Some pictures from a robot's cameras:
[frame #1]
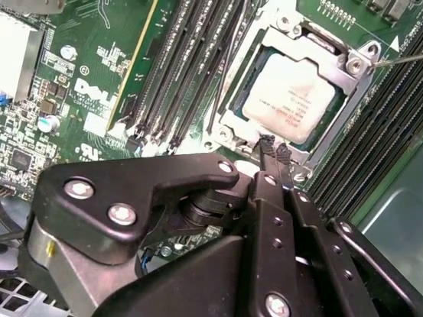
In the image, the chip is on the right.
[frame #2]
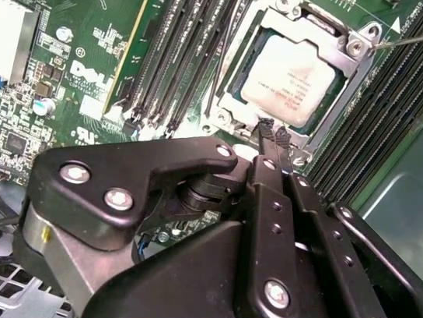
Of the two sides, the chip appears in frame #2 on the right.
